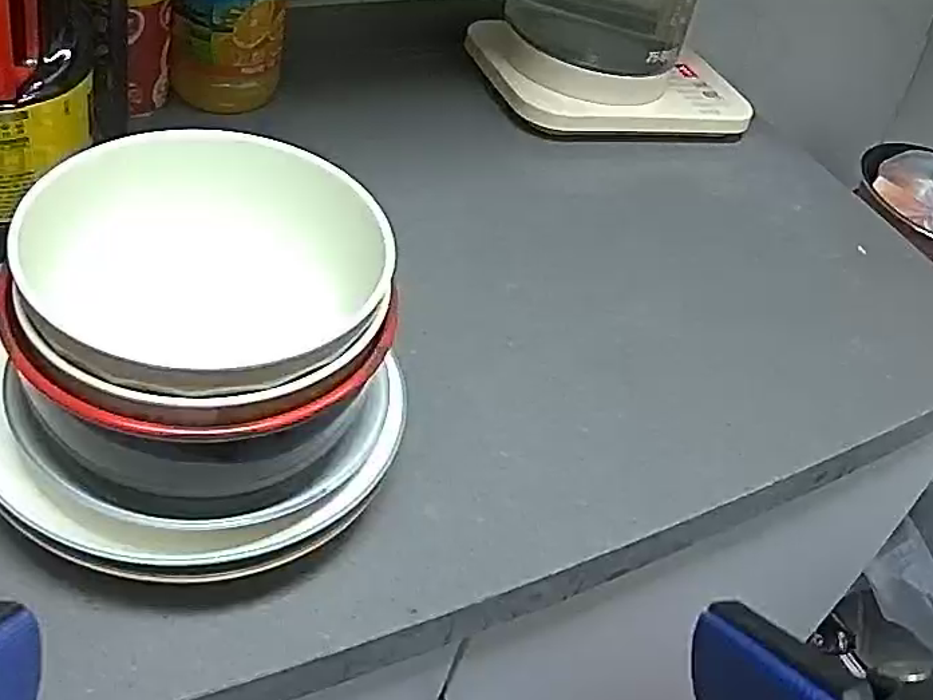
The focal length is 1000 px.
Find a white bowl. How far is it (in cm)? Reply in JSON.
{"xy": [176, 261], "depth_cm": 42.0}
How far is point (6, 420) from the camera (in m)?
0.43
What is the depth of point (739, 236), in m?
0.68
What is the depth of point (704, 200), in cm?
71.3
